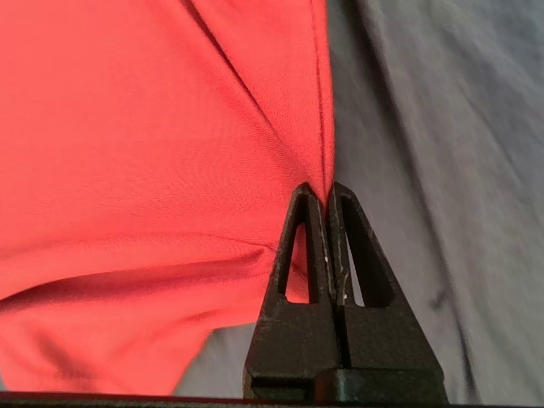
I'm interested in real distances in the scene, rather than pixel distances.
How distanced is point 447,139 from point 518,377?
10.5 centimetres

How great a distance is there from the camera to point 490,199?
132 millimetres

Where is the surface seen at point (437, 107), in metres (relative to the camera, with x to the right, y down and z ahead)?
(0.062, -0.036, 0.132)

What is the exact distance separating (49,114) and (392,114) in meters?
0.13

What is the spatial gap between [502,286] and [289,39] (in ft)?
0.40

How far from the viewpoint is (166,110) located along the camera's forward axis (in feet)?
0.44

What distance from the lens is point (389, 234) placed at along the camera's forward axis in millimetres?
147

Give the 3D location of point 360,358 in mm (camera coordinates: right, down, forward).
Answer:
(17, 30, 69)

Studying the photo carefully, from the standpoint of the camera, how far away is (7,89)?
0.484 feet

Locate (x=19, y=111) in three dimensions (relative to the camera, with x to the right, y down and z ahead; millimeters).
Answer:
(-100, -37, 149)

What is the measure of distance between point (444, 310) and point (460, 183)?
0.06m

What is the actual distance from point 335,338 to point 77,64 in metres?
0.13

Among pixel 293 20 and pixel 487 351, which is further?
pixel 487 351

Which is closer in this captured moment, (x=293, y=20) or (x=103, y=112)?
(x=293, y=20)

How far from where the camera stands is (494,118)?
0.415 feet

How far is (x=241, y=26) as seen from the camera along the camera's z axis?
11.6cm

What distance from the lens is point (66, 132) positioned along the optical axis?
14.7cm

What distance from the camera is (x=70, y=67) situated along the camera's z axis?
0.14m

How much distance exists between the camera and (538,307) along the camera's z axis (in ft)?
0.45

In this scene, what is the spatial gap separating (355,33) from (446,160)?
6.0cm
